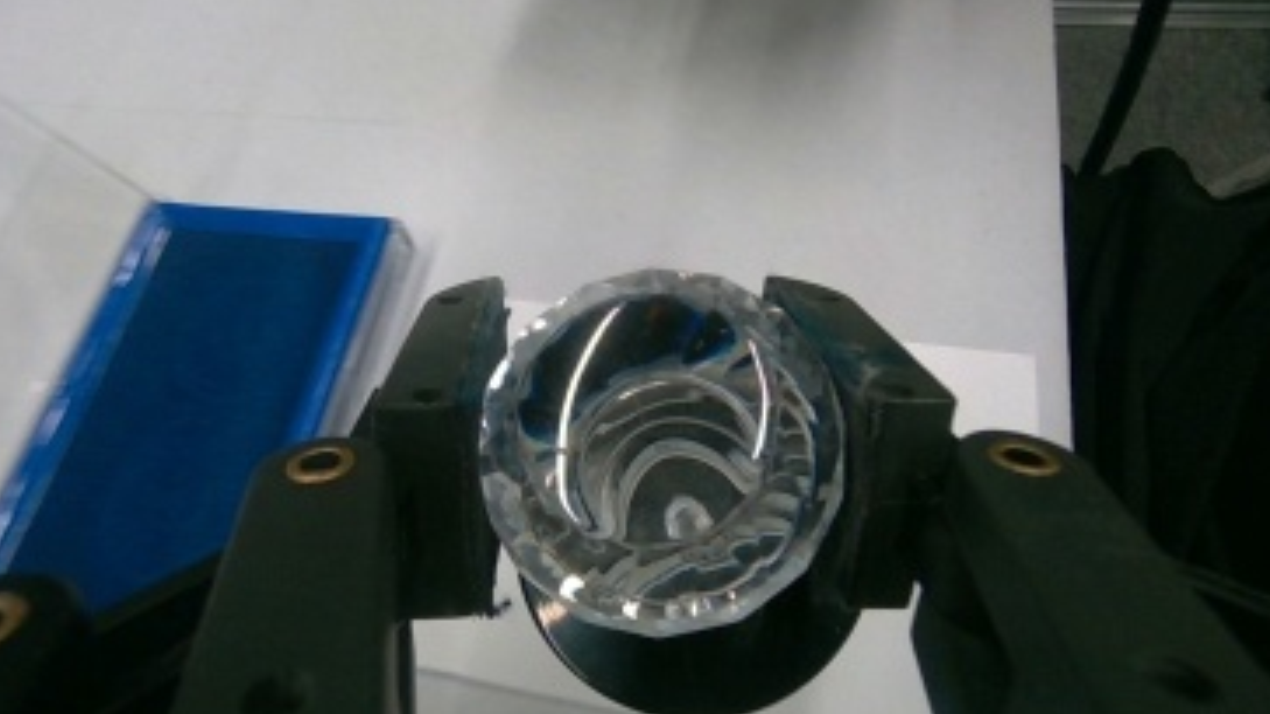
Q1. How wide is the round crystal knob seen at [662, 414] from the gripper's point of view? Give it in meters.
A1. To fit around the round crystal knob seen at [662, 414], the fingers should spread 0.041m.

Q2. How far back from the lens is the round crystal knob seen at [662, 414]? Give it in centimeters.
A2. The depth of the round crystal knob seen at [662, 414] is 9.1cm.

